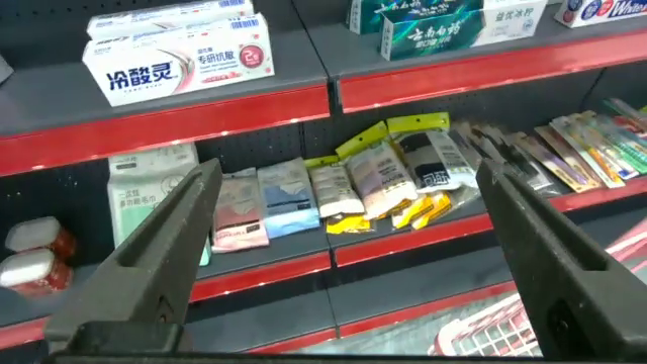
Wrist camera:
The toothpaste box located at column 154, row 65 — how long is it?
18.3 centimeters.
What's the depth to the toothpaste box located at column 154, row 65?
Maybe 34.9 centimeters.
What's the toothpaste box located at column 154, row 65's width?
I'd estimate 6.5 centimeters.
